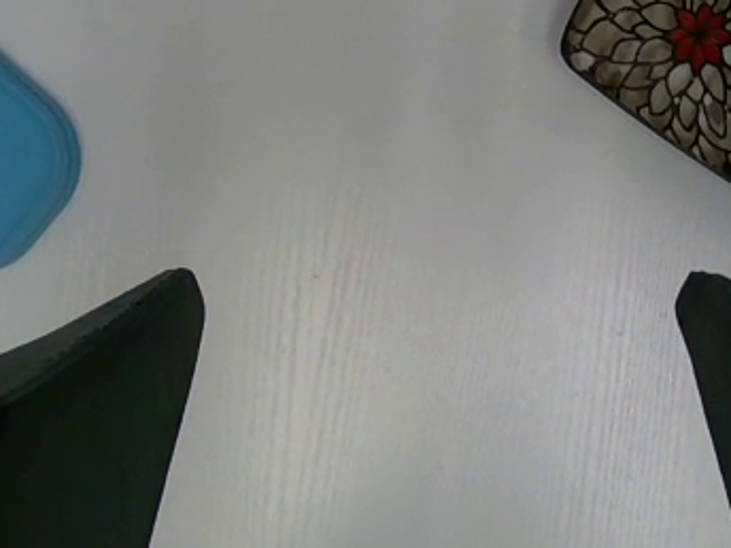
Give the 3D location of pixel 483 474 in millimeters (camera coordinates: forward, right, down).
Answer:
(407, 58, 96)

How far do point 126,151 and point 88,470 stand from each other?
330 mm

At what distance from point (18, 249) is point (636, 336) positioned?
0.306 metres

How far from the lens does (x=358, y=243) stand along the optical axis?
40.5 cm

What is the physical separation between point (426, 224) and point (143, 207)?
140 millimetres

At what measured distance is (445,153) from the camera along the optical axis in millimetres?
393

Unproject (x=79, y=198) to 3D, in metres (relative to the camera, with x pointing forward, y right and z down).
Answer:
(0.426, -0.141, -0.038)

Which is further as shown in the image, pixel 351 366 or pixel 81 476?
pixel 351 366

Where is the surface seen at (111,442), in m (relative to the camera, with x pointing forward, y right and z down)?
(0.118, -0.034, 0.022)

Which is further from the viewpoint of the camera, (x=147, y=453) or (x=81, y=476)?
(x=147, y=453)

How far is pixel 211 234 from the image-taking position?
41.7 centimetres

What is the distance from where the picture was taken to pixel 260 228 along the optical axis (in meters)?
0.412

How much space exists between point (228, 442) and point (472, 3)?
24.5cm

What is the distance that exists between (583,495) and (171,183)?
0.251 m

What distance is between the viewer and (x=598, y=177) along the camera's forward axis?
1.255ft

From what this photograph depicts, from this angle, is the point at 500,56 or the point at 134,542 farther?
the point at 500,56

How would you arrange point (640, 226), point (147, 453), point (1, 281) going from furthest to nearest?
point (1, 281), point (640, 226), point (147, 453)

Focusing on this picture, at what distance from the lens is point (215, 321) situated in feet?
1.381

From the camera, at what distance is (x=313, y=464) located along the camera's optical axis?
42.0 centimetres

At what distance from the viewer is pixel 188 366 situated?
0.152 m

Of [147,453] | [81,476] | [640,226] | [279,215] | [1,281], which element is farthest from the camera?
[1,281]

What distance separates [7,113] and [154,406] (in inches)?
13.27

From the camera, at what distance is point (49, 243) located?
0.431 meters
